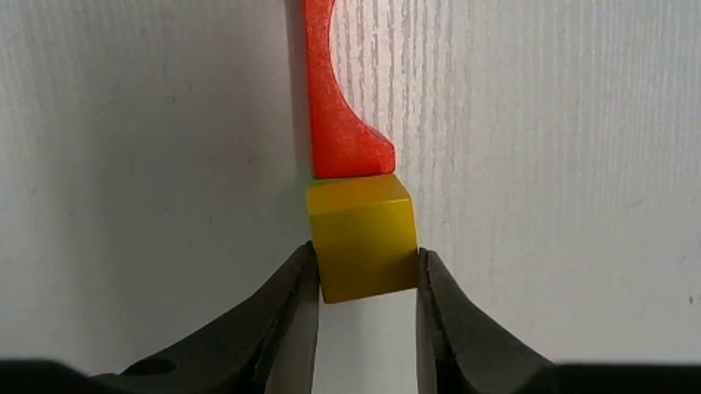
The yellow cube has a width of 0.025 meters.
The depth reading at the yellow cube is 0.140 meters.
